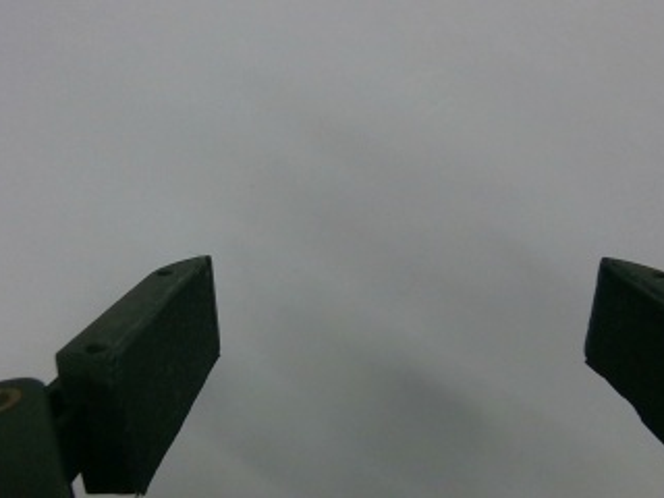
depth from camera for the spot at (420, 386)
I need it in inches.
4.9 in

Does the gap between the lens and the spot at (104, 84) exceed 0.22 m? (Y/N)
N

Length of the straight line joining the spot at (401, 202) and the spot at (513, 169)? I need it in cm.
5.0 cm

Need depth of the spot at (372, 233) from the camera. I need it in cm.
14.2 cm

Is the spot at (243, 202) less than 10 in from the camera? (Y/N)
Y

